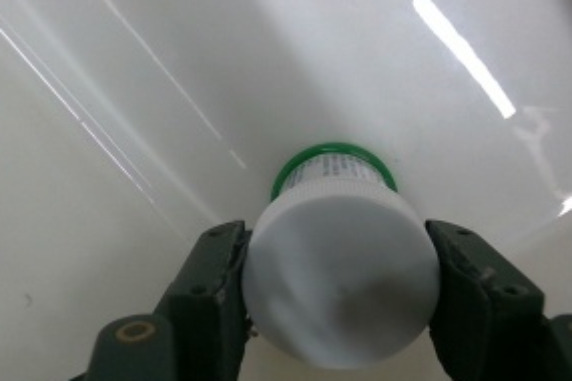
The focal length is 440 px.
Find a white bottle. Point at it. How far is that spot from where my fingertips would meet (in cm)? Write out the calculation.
Where the fingertips would meet: pixel (334, 257), depth ≈ 11.2 cm
White bottle: pixel (338, 293), depth ≈ 7.6 cm
Ahead = object depth - fingertip depth = 7.6 - 11.2 = -3.6 cm
Right of the fingertips ≈ -0.2 cm
Down from the fingertips ≈ 0.4 cm
Straight-line distance = √(ahead² + right² + down²) = √((-3.6)² + (-0.2)² + 0.4²) = 3.6 cm
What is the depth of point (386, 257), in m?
0.075
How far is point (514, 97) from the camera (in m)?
0.123
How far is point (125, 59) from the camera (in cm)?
12.5
